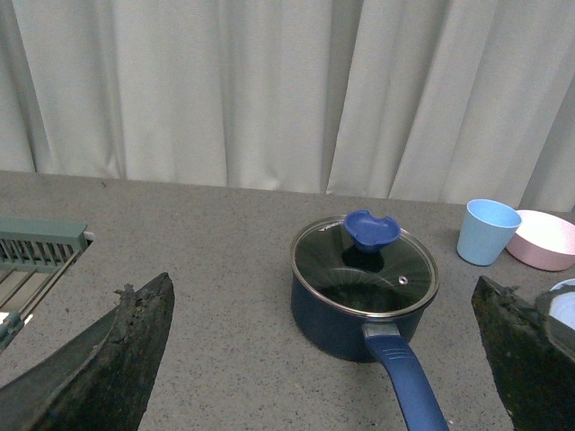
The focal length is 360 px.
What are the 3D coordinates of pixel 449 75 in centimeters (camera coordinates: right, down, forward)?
(25.9, -23.2, 56.7)

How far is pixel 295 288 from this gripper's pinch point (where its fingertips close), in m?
0.310

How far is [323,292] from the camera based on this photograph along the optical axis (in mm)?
365

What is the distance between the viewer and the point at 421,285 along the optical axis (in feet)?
1.245

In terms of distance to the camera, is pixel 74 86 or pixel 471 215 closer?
pixel 471 215

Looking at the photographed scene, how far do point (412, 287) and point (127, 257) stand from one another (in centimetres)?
39.8

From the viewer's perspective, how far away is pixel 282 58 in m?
0.573

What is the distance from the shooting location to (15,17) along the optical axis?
1.886 ft

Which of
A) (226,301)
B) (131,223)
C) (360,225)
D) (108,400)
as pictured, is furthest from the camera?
(131,223)

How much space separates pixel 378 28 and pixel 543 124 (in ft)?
1.123

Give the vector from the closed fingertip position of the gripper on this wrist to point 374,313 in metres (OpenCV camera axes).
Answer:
(0.073, 0.069, 0.239)

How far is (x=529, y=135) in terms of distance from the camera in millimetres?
631

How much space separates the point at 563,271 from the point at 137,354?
0.668 meters

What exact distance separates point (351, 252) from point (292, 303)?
0.094 meters

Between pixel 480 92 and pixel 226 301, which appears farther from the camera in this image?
pixel 480 92

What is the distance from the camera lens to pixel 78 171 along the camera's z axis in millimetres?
715

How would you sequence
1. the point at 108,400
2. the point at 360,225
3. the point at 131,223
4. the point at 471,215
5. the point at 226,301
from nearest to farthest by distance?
1. the point at 108,400
2. the point at 360,225
3. the point at 226,301
4. the point at 471,215
5. the point at 131,223

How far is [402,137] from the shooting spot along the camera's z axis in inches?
25.65

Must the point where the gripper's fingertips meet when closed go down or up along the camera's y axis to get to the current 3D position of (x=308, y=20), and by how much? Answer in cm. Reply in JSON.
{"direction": "up", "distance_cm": 32.2}

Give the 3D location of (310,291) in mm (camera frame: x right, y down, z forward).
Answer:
(24, 71, 367)

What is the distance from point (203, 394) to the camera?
0.356 m

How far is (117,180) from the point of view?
2.340 ft

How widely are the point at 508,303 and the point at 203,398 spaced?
33.9 cm

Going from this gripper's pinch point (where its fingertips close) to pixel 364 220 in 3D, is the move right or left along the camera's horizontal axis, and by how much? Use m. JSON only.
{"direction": "right", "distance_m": 0.077}

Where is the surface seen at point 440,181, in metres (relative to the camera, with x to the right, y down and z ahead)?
(0.295, -0.076, 0.688)

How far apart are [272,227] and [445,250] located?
0.943 ft

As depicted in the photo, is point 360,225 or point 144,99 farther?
point 144,99
